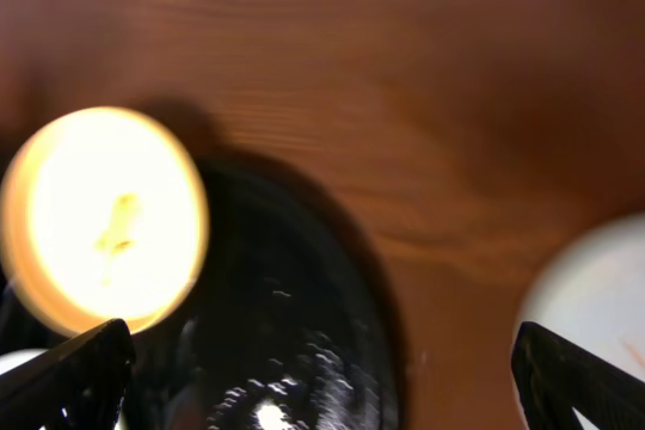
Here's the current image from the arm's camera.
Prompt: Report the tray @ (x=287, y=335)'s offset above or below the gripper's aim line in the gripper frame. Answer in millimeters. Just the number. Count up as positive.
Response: -128

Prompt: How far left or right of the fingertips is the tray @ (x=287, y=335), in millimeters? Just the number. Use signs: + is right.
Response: -23

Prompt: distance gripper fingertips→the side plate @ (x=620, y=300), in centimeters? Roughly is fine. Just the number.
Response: 23

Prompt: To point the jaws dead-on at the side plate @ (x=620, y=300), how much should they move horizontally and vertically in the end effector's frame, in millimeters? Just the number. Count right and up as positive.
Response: 180, -71

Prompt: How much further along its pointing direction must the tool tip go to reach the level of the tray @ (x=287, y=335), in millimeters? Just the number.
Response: 149

